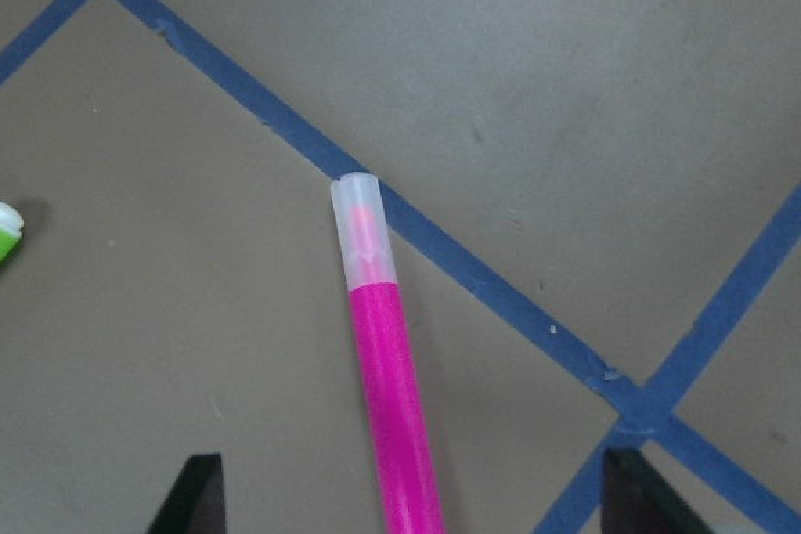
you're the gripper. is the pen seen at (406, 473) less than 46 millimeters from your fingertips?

yes

